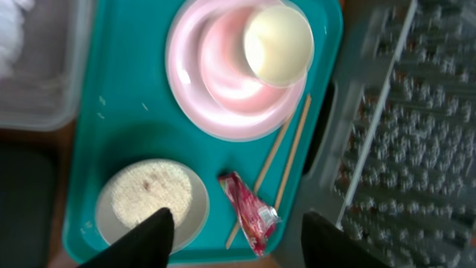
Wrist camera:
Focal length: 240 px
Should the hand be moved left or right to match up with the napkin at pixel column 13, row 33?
Left.

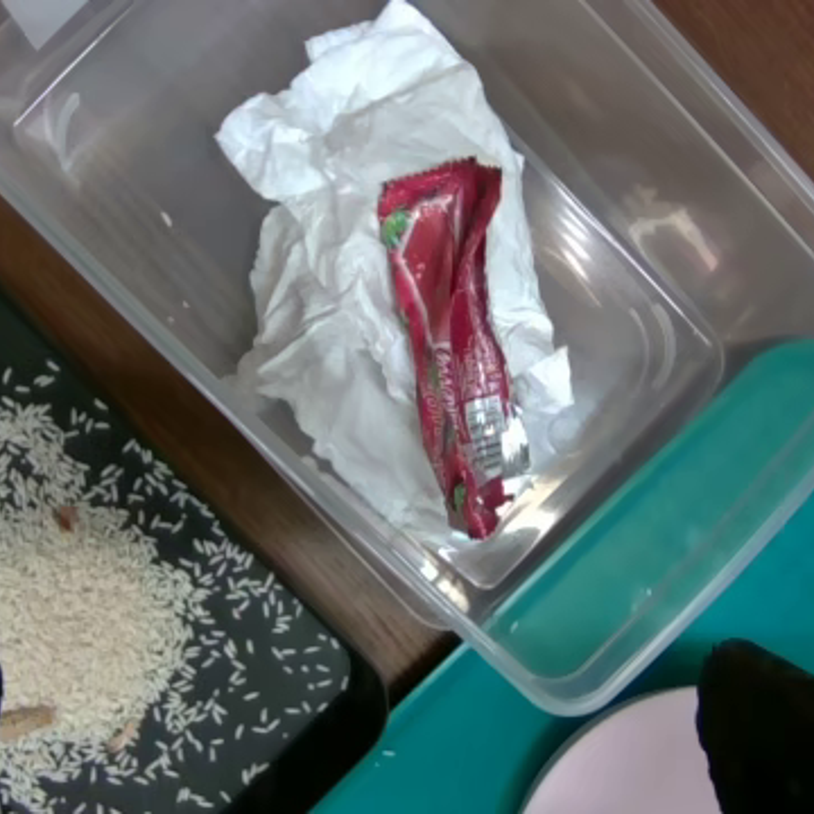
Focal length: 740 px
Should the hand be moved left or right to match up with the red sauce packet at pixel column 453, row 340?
Right.

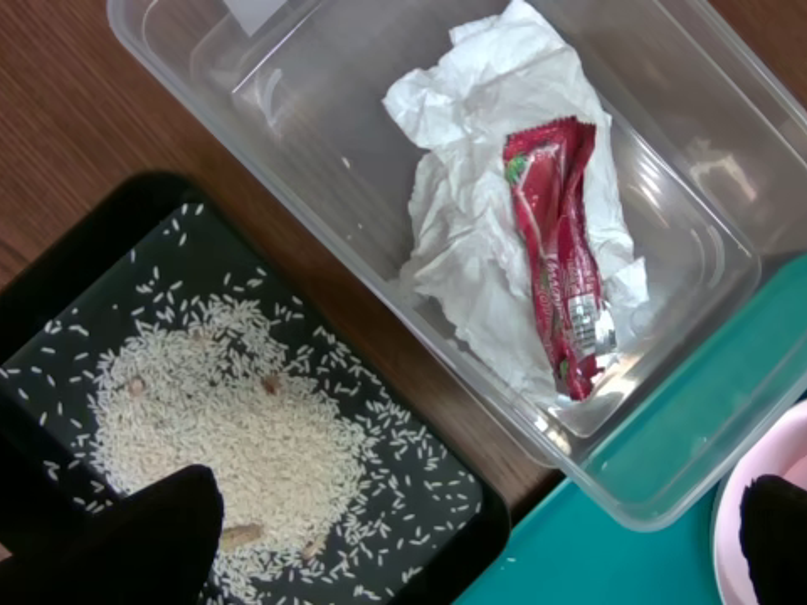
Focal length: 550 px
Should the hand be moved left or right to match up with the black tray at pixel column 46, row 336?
Left.

